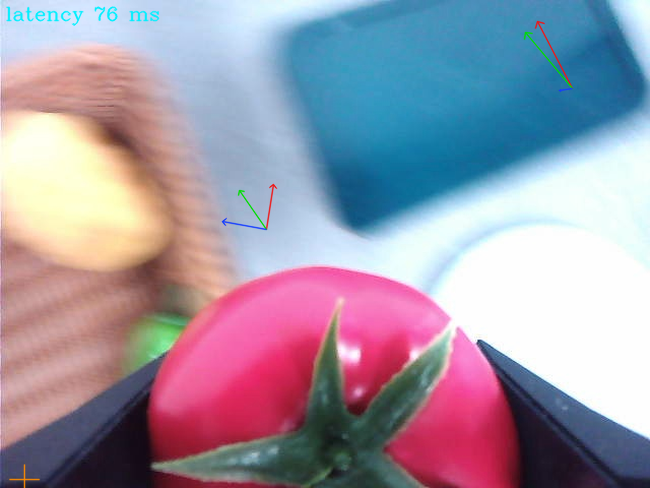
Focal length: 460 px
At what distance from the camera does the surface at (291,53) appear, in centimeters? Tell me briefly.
Approximately 32.4 cm.

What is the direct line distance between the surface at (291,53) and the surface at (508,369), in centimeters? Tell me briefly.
~28.3 cm

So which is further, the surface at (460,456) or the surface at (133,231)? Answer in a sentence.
The surface at (133,231) is the more distant one.

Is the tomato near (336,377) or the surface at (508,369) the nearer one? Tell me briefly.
The tomato near (336,377).

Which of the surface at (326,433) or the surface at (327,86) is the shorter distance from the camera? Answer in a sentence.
The surface at (326,433) is the nearer one.

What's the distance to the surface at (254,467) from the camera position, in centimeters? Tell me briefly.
Depth: 7.3 cm.

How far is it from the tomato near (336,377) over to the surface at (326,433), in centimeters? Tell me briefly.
Straight line: 1.0 cm.

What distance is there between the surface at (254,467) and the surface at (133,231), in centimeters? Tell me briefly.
Best guess: 19.8 cm.

